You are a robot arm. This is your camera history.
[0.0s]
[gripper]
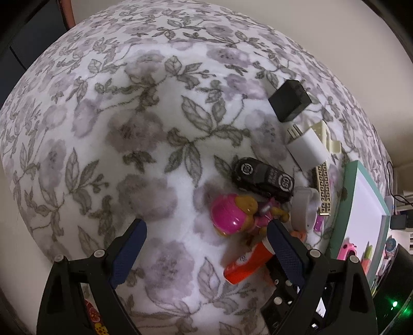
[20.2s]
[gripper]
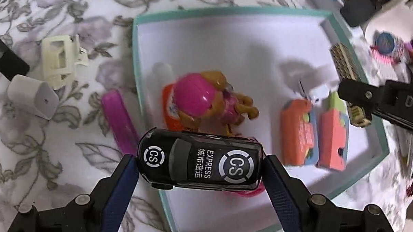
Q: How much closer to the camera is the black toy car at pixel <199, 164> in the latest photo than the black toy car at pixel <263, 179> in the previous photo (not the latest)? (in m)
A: 0.046 m
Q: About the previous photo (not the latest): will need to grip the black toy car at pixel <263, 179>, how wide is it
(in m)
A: approximately 0.033 m
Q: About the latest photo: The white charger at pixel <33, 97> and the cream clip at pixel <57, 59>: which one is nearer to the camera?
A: the white charger
